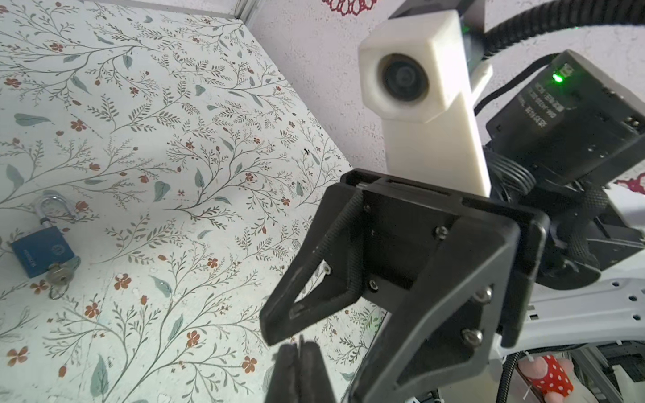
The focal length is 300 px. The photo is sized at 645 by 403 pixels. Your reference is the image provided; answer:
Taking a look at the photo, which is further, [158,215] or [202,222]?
[202,222]

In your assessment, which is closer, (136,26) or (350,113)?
(136,26)

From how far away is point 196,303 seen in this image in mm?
350

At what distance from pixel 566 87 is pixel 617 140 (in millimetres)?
33

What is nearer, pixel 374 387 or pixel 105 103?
pixel 374 387

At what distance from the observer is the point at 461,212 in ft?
0.445

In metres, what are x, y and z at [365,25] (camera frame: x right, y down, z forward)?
(0.091, -0.369, 0.662)

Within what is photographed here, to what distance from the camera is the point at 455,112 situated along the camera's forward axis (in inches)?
5.08

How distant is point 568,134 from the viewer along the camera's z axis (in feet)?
0.542

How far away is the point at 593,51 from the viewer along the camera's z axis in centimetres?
51.6

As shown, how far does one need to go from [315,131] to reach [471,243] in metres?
0.615

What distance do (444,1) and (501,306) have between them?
126 mm

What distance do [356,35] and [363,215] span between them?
0.631 meters

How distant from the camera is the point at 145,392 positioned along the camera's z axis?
0.281 m

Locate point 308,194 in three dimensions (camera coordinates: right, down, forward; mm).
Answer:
(-32, -15, 580)

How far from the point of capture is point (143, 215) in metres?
0.357

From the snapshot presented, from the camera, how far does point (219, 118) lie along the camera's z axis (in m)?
0.525

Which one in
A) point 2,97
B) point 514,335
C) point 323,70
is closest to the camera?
point 514,335

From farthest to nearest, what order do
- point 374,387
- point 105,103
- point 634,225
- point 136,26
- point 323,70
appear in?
1. point 323,70
2. point 136,26
3. point 105,103
4. point 634,225
5. point 374,387

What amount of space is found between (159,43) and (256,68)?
0.711 feet

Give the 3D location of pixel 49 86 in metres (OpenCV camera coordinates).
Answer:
(-0.355, -0.141, 0.354)

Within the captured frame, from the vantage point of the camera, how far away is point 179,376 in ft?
1.004

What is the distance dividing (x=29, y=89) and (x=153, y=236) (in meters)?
0.231
